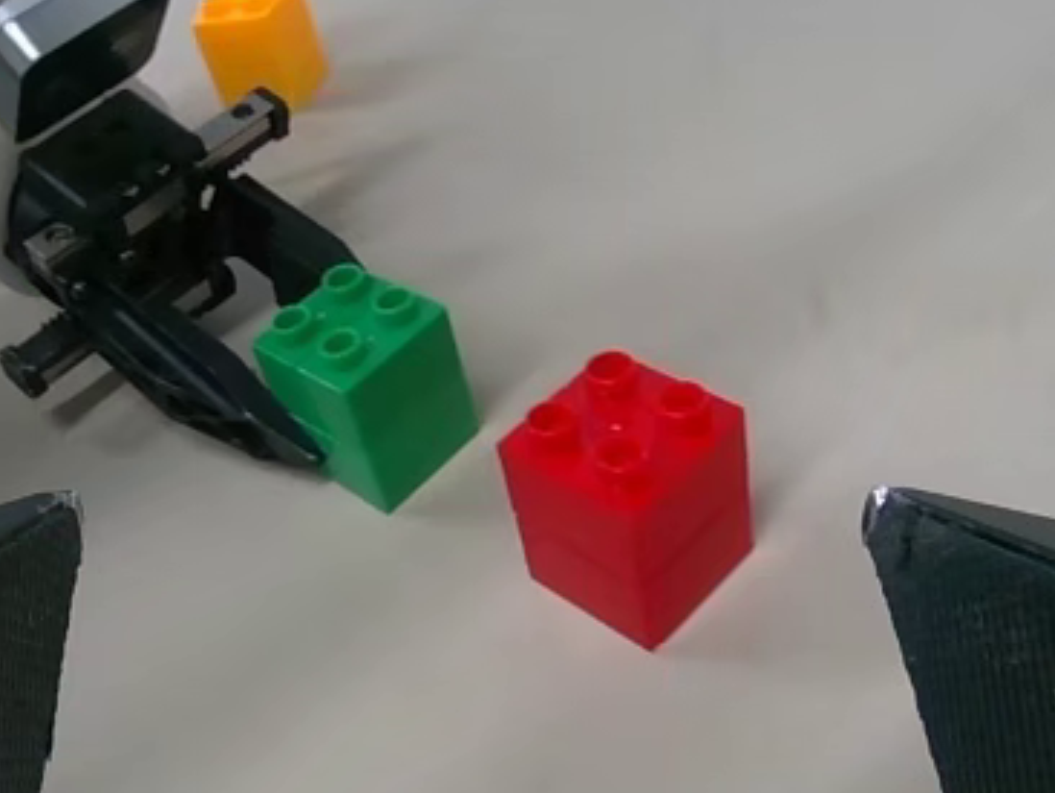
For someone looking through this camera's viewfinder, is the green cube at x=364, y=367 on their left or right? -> left
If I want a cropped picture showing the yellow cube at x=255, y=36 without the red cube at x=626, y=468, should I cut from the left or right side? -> right
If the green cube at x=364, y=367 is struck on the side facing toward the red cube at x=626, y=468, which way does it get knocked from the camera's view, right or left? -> left
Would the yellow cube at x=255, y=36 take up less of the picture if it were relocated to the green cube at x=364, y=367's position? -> no
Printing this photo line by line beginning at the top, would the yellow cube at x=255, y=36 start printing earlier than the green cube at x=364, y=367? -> yes
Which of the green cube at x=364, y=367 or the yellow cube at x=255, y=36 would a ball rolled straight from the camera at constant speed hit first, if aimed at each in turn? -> the green cube
